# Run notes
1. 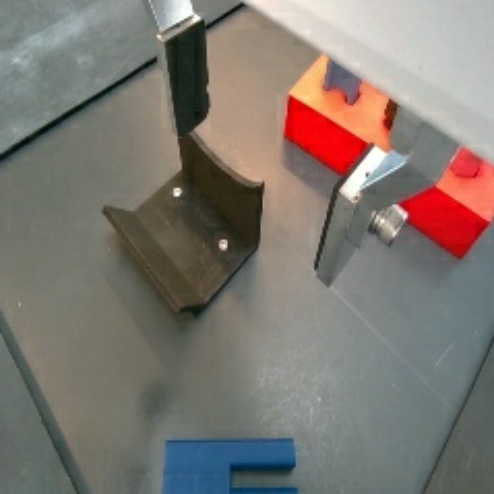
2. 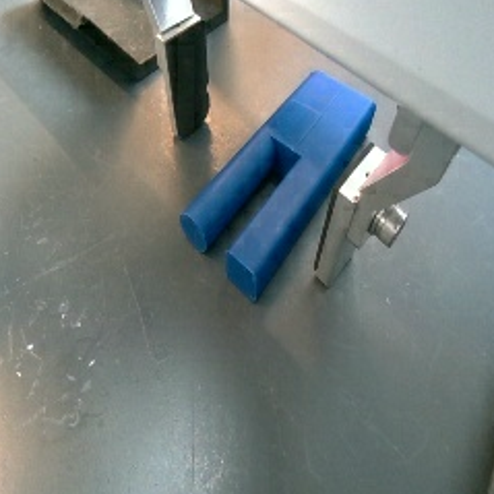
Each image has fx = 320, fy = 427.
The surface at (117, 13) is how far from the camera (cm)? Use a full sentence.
The z-distance from the camera to the surface at (117, 13) is 21.1 cm.

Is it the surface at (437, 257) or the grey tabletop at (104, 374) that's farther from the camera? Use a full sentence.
Of the surface at (437, 257) and the grey tabletop at (104, 374), the one sitting further away is the surface at (437, 257).

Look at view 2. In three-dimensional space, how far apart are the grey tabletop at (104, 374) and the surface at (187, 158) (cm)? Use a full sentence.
The segment joining the grey tabletop at (104, 374) and the surface at (187, 158) has a length of 8.6 cm.

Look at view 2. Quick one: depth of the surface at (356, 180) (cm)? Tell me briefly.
The surface at (356, 180) sits 10.9 cm from the camera.

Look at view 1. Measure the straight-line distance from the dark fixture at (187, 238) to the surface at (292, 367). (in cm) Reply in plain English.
Straight-line distance, the dark fixture at (187, 238) to the surface at (292, 367): 14.4 cm.

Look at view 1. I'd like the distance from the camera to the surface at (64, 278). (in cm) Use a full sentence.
The distance from the camera to the surface at (64, 278) comes out to 32.1 cm.

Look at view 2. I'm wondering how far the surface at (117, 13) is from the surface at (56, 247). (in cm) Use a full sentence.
A straight line from the surface at (56, 247) to the surface at (117, 13) would be 14.0 cm long.

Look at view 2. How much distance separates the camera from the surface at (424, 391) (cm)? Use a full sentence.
The distance from the camera to the surface at (424, 391) comes out to 11.2 cm.

